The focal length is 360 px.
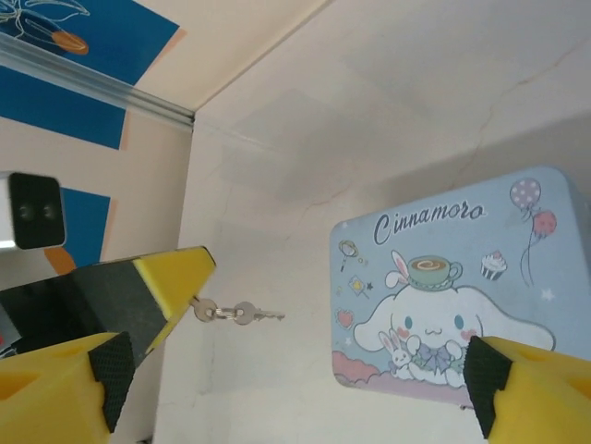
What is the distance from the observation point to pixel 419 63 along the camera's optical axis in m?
0.365

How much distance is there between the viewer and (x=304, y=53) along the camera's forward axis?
1.748ft

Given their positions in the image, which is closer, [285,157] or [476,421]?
[476,421]

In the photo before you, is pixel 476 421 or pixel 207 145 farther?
pixel 207 145

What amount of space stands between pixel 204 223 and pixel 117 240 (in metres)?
0.221

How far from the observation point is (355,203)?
397mm

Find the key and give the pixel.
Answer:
(260, 314)

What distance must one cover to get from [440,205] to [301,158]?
10.83 inches

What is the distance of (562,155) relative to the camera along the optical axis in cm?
25.4

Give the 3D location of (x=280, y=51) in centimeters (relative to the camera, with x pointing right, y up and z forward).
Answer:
(-2.2, 27.7, 58.7)

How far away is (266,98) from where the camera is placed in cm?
59.2

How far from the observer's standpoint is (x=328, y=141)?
17.82 inches

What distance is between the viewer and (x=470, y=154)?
0.307 m

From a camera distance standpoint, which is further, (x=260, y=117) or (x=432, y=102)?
(x=260, y=117)

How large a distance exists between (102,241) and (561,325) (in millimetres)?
776

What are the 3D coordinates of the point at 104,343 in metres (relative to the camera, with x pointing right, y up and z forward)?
(-0.043, -0.028, 0.083)

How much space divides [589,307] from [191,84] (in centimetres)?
77.0

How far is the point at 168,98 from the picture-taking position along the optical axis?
2.721 feet
